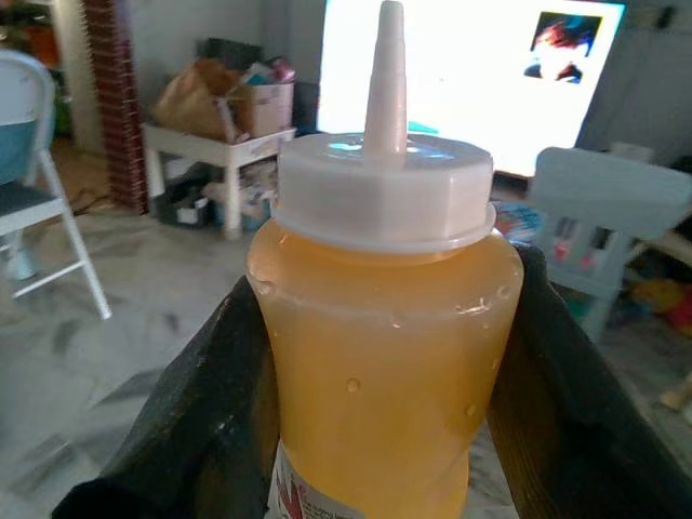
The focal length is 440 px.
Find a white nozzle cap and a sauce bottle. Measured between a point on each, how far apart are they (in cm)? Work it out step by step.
White nozzle cap: at (375, 191), depth ≈ 5.8 cm
Sauce bottle: at (385, 280), depth ≈ 6.3 cm
Offset across the image ≈ 1.2 cm
Depth offset = 6.3 - 5.8 = 0.5 cm
Total distance = sqrt(offset across the image^2 + depth offset^2) = sqrt(1.2^2 + 0.5^2) = 1.3 cm
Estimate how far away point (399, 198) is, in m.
0.059
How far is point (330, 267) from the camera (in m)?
0.065
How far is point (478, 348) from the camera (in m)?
0.066
